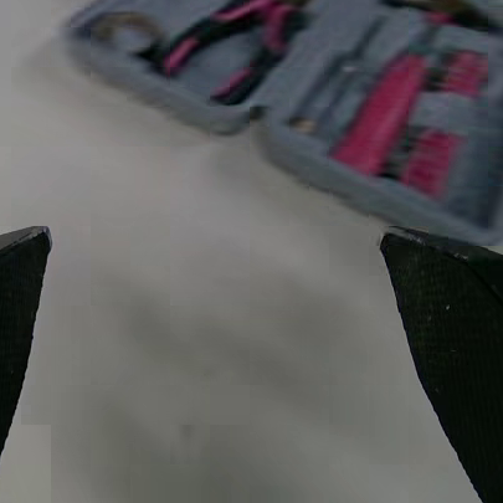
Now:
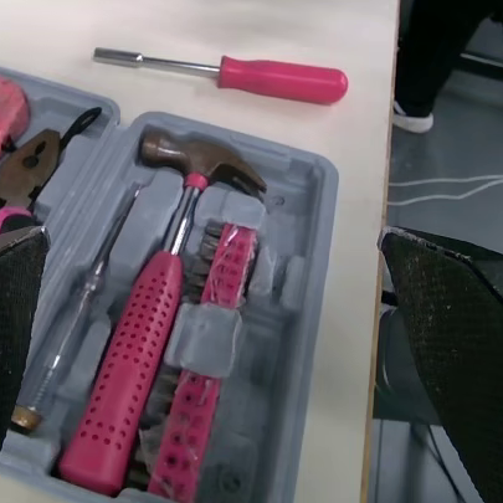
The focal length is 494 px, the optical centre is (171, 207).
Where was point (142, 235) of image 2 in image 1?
[390, 43]
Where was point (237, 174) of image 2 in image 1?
[473, 18]
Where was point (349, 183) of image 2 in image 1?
out of view
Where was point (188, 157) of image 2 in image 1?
[429, 2]
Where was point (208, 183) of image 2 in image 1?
[447, 21]
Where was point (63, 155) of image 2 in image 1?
out of view
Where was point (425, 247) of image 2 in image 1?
on the gripper
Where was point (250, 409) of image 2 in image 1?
[476, 169]
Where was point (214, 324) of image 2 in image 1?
[453, 104]
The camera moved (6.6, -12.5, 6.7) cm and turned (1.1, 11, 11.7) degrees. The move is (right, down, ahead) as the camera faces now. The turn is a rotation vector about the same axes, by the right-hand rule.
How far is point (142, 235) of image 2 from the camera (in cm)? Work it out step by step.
Match in image 1: (390, 43)
Lens distortion: small
With the camera's turn undone = (390, 43) rotated by (-1.1, -11, -11.7) degrees = (250, 33)
Shift in y = 33 - 235 = -202 px
Pixels from centre = 33 - 207 = -174 px
Depth = (focal length · move down - pixels from centre · move ahead) / shift = (494 · (-12.5) - (-174) · 6.7) / (-202) = (-6175 - (-1165.8)) / (-202) = -5009.2 / (-202) = 24.8 cm
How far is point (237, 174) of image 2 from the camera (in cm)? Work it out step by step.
Match in image 1: (473, 18)
Lens distortion: small
With the camera's turn undone = (473, 18) rotated by (-1.1, -11, -11.7) degrees = (316, 1)
Shift in y = 1 - 174 = -173 px
Pixels from centre = 1 - 207 = -206 px
Depth = (focal length · move down - pixels from centre · move ahead) / shift = (494 · (-12.5) - (-206) · 6.7) / (-173) = (-6175 - (-1380.2)) / (-173) = -4794.8 / (-173) = 27.7 cm
